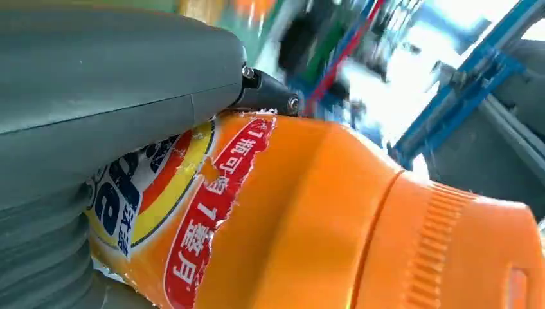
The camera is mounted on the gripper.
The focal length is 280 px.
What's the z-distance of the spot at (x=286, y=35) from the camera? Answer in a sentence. From the lens, the spot at (x=286, y=35) is about 984 mm away.
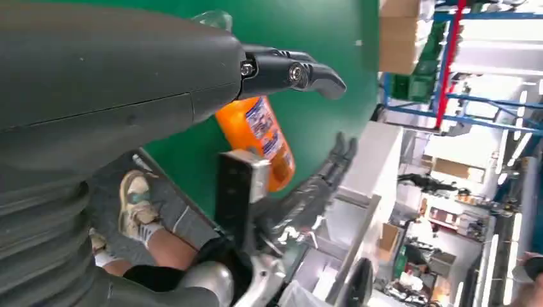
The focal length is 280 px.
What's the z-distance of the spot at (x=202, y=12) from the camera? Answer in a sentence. From the lens, the spot at (x=202, y=12) is about 332 mm away.
